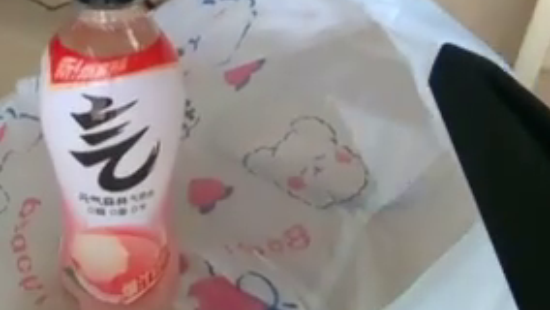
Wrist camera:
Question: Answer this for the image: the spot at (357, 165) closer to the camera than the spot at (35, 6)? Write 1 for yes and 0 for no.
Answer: 1

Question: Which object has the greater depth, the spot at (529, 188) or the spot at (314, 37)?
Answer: the spot at (314, 37)

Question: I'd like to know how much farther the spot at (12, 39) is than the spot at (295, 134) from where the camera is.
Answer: 5.2 inches

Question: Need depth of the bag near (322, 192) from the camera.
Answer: 15.8 inches

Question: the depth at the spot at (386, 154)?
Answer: 15.6 inches

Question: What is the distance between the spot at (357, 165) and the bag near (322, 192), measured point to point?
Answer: 1.1 inches

